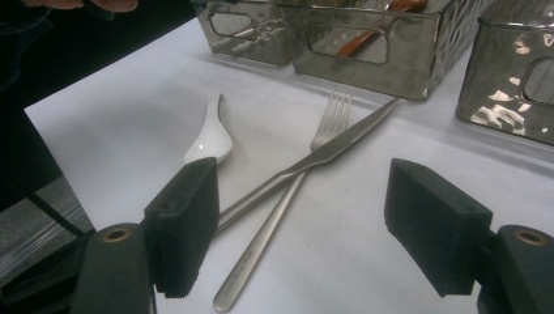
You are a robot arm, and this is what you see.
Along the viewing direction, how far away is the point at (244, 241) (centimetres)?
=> 19.3 centimetres.
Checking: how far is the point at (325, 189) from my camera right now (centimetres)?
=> 20.9 centimetres.
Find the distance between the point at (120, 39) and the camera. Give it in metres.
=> 1.062 metres from the camera.
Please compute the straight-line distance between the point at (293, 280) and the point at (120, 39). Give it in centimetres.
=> 119.2 centimetres or so.
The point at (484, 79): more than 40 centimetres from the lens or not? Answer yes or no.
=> No.
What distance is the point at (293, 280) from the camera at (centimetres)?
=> Close to 16.9 centimetres.
